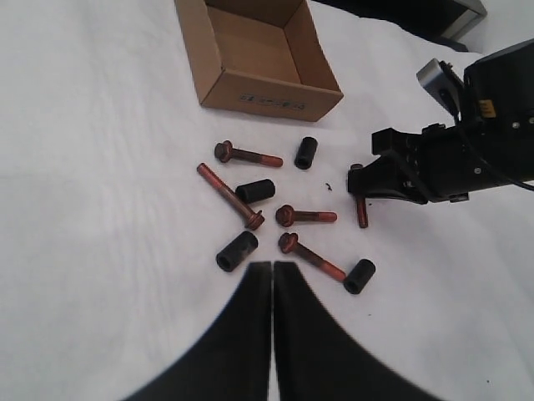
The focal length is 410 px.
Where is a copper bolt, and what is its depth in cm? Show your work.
Pixel: (254, 220)
Opposite edges: (206, 165), (259, 226)
Apparent size = sqrt((259 - 206)**2 + (226 - 165)**2) = 81 px
Real size ~ 6.9 cm
Distance from the camera = focal length * real size / apparent size = 410 * 6.9 / 81 = 34.9 cm
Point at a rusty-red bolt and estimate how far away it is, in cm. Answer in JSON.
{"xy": [286, 215], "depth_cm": 36.6}
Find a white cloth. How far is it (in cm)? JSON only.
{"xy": [113, 229], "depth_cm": 29.2}
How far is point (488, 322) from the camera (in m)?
0.47
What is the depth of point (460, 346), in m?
0.42
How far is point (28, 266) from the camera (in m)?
0.25
